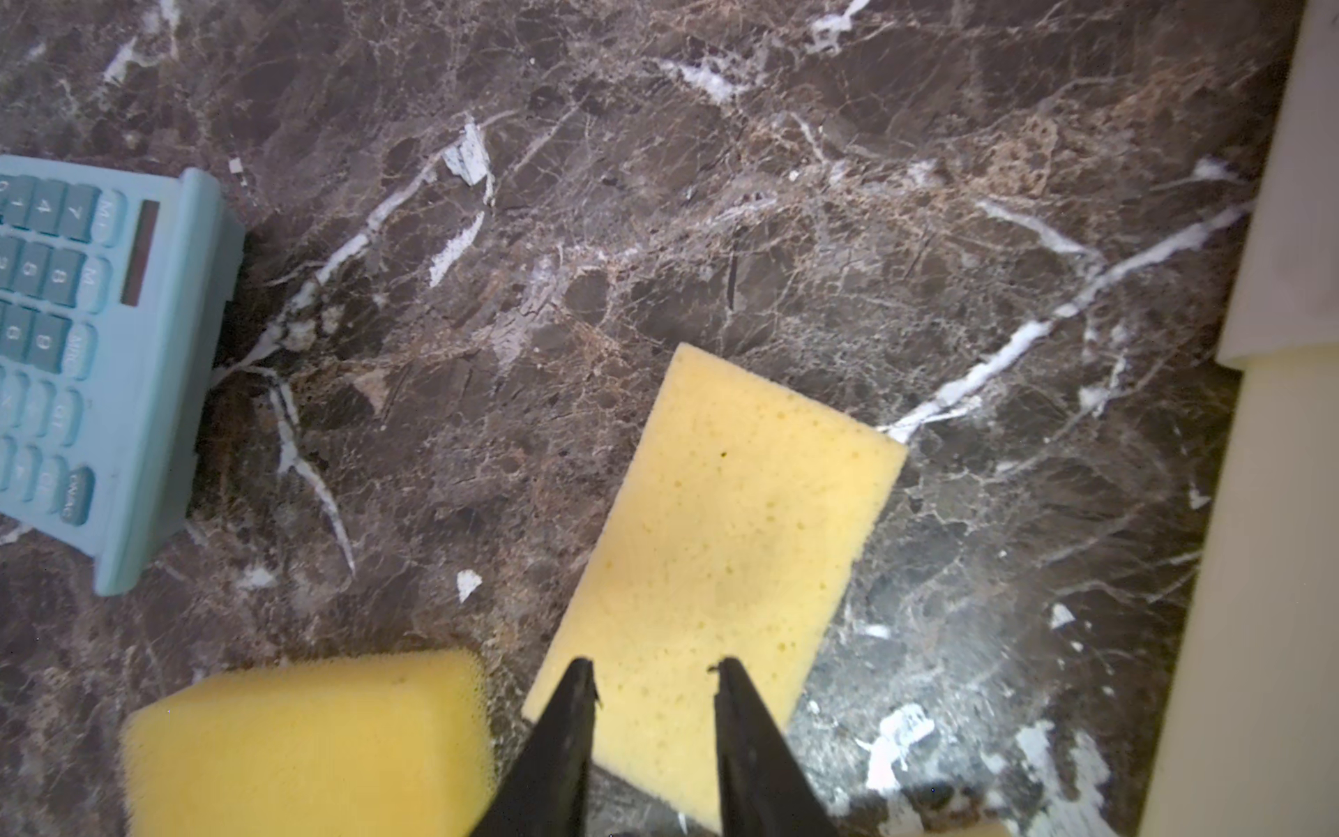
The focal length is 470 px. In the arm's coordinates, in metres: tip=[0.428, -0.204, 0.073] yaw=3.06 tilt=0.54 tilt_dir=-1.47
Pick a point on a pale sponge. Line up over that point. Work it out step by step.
Pale sponge: pixel (760, 478)
Spot straight below the gripper: (668, 620)
Offset right in the image: about 0.026 m
Offset up in the image: about 0.036 m
Image right, in the arm's axes = (cos(yaw), sin(yaw)) = (cos(3.06), sin(3.06)) = (-0.997, 0.082)
Image up, in the arm's axes = (-sin(yaw), cos(yaw)) = (-0.082, -0.997)
Move = offset right * image right + offset up * image up = 0.026 * (-0.997, 0.082) + 0.036 * (-0.082, -0.997) = (-0.029, -0.034) m
New position = tip + move = (0.428, -0.204) + (-0.029, -0.034) = (0.399, -0.238) m
Distance to move = sqrt((-0.029)^2 + (-0.034)^2) = 0.045 m
Lined up to begin with (within 0.02 m)? 0.045 >= 0.02, so no
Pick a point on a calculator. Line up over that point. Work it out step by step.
Calculator: pixel (118, 245)
Spot straight below the gripper: (668, 620)
Offset right in the image: about -0.184 m
Offset up in the image: about 0.108 m
Image right, in the arm's axes = (cos(yaw), sin(yaw)) = (cos(3.06), sin(3.06)) = (-0.997, 0.082)
Image up, in the arm's axes = (-sin(yaw), cos(yaw)) = (-0.082, -0.997)
Move = offset right * image right + offset up * image up = -0.184 * (-0.997, 0.082) + 0.108 * (-0.082, -0.997) = (0.175, -0.123) m
New position = tip + move = (0.428, -0.204) + (0.175, -0.123) = (0.603, -0.327) m
Distance to move = sqrt(0.175^2 + (-0.123)^2) = 0.214 m
Lined up to begin with (within 0.02 m)? 0.214 >= 0.02, so no
